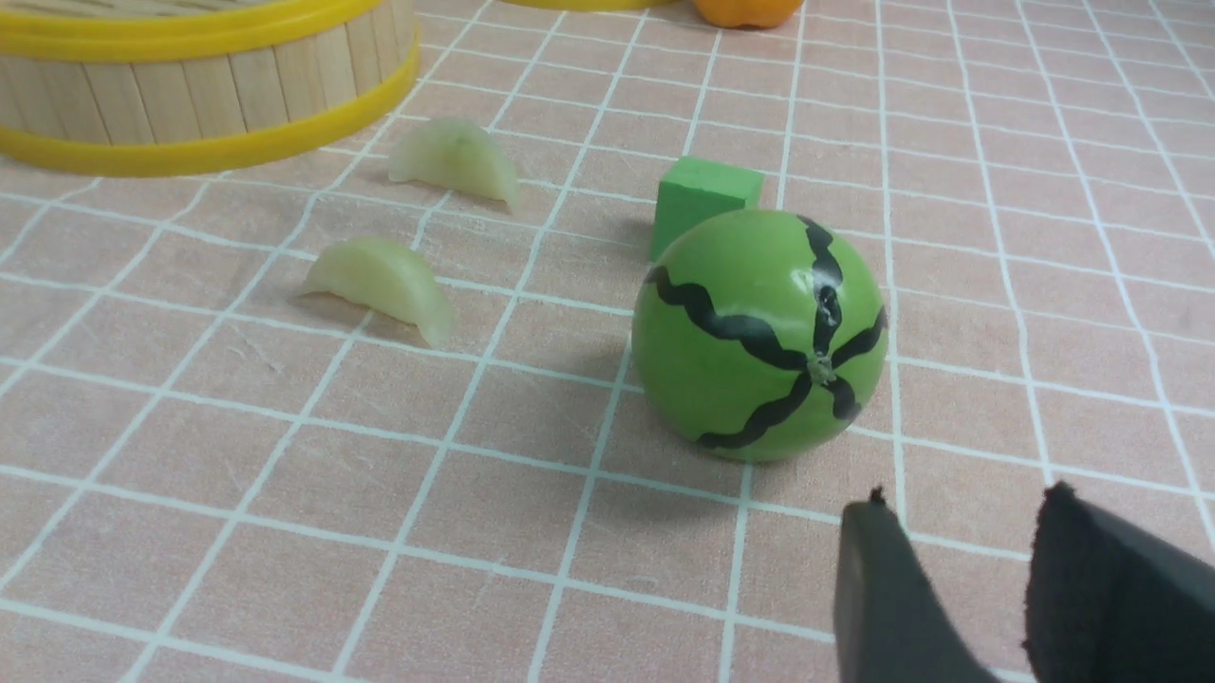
Q: Tell me how wide the watermelon @ <761, 338> is.
A: The watermelon @ <761, 338>: about 7.6 cm.
Q: I want to know how far the watermelon @ <761, 338> is from the camera.
A: Roughly 23.8 cm from the viewpoint.
